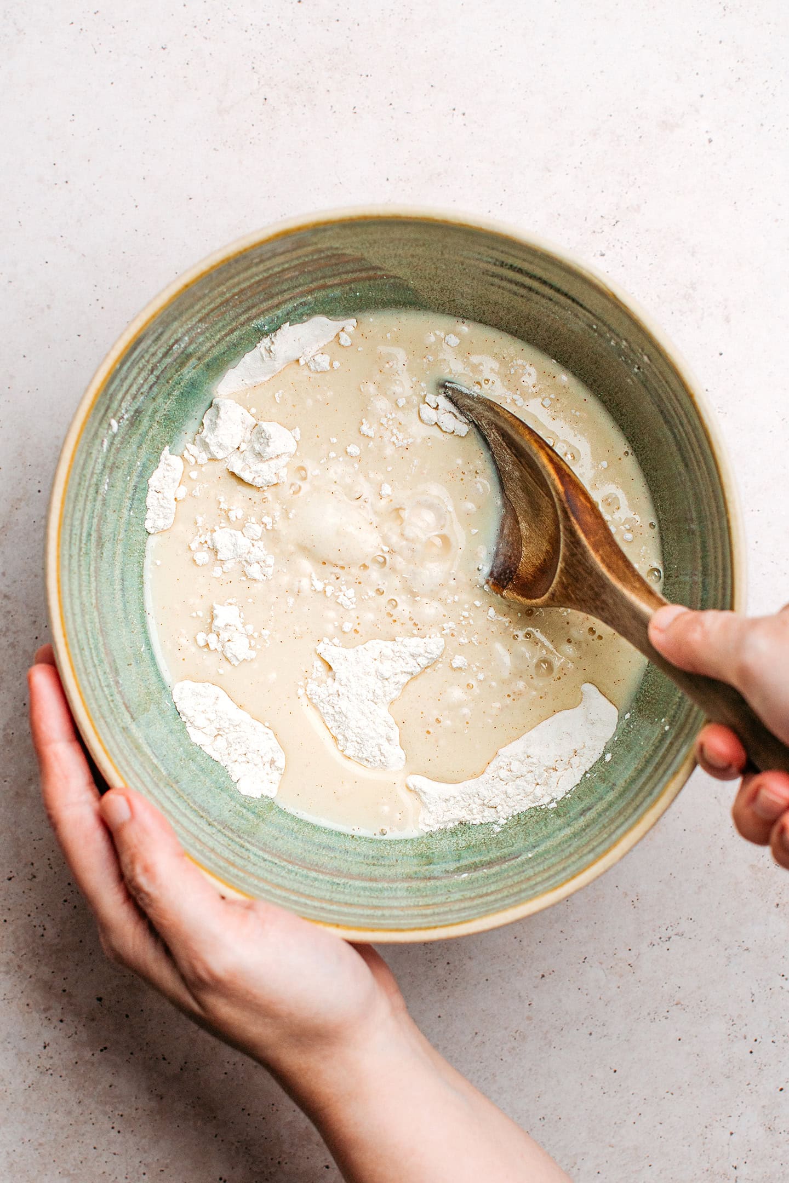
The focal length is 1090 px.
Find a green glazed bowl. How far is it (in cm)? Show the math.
Location: (172, 415)
Edge pixels: (367, 214), (378, 936)
Size in the image = √((378 - 367)² + (936 - 214)²) = 722 px
True size ≈ 26.1 cm
Distance from the camera = focal length × true size / size in the image = 1090 × 26.1 / 722 = 39.4 cm
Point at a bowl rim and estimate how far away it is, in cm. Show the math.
Location: (394, 217)
Edge pixels: (228, 246), (583, 885)
Size in the image = √((583 - 228)² + (885 - 246)²) = 731 px
True size ≈ 24.4 cm
Distance from the camera = focal length × true size / size in the image = 1090 × 24.4 / 731 = 36.4 cm
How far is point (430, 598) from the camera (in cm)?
42.0
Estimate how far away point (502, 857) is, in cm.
40.2
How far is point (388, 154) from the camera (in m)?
0.428
